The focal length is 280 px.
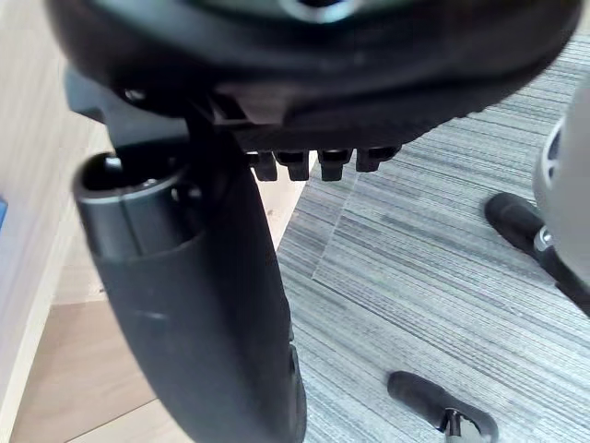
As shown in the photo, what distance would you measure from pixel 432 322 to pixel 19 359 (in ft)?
2.07

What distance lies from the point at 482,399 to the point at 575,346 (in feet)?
0.59

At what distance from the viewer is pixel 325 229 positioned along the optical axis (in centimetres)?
67.1

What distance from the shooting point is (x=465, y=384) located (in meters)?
0.52

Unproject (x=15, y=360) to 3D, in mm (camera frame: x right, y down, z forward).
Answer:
(-310, 148, 291)

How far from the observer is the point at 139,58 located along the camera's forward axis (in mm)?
43

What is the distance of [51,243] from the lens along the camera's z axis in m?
0.28

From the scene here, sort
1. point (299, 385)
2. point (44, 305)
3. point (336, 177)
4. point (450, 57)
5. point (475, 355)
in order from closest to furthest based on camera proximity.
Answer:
point (450, 57) < point (299, 385) < point (336, 177) < point (44, 305) < point (475, 355)

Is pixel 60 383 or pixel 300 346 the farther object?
pixel 300 346

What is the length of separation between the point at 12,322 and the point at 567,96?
909mm

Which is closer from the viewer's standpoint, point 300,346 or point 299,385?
point 299,385

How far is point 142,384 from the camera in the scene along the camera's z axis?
554 mm

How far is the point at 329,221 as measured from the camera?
0.67 metres

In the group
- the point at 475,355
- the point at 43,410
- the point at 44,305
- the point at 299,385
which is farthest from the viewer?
the point at 475,355

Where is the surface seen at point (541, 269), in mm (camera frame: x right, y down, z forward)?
(431, 81, 496)

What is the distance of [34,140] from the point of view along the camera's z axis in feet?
1.03

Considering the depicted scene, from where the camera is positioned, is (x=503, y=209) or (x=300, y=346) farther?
(x=300, y=346)

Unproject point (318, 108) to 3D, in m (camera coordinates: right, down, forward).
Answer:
(0.003, -0.022, 0.053)

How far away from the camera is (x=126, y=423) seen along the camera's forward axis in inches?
18.49

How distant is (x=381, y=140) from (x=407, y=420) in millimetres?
664

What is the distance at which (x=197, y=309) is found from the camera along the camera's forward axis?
0.06 meters

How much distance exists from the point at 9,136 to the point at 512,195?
78.9cm
